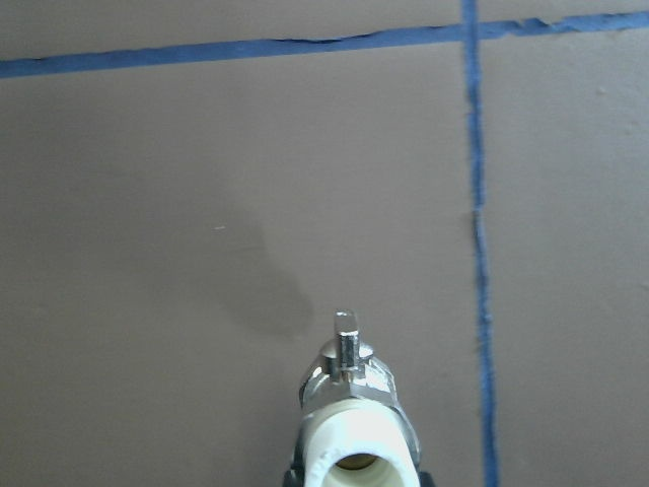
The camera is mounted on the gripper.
Q1. Measure the spot at (x=62, y=378) to the spot at (x=471, y=460), straight line. Report lengths in m.
A1. 0.254 meters

Q2. How far away does the spot at (x=404, y=456) sit from the point where this was shot (m)?
A2. 0.158 meters

Q3. Quick check: how far is the spot at (x=404, y=456) from the spot at (x=382, y=268) (m)?
A3. 0.141 meters

Q4. Depth of the spot at (x=382, y=268) from the viewer (m)?
A4. 0.286 meters

Q5. Need depth of the spot at (x=429, y=82) from the camera. Report lengths in m.
A5. 0.281 meters

